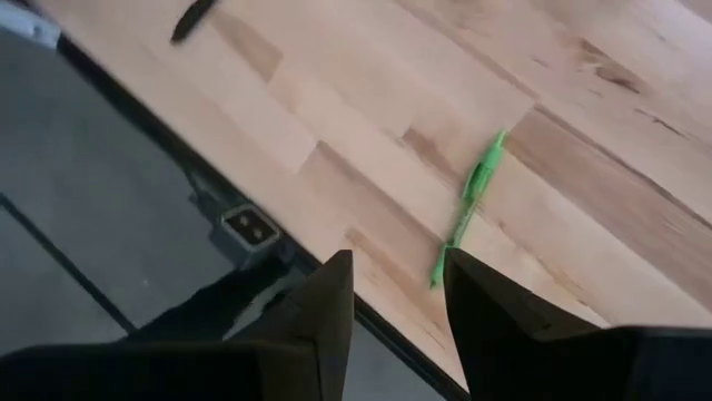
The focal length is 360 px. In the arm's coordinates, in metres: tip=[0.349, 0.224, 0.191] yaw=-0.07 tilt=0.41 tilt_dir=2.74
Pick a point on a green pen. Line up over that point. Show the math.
Green pen: pixel (478, 179)
Spot straight below the gripper: (471, 173)
Error right in the image ≈ 0.006 m
Error up in the image ≈ -0.004 m
Image right, in the arm's axes = (cos(yaw), sin(yaw)) = (cos(-0.07), sin(-0.07)) = (0.998, -0.070)
Image up, in the arm's axes = (-sin(yaw), cos(yaw)) = (0.070, 0.998)
Move = error right × image right + error up × image up = 0.006 × (0.998, -0.070) + (-0.004) × (0.070, 0.998) = (0.006, -0.004) m
Target = tip + move = (0.349, 0.224) + (0.006, -0.004) = (0.355, 0.220) m
Length of the move = √(0.006² + (-0.004)²) = 0.007 m
Lined up before moving (within 0.02 m)? 0.007 < 0.02, so yes
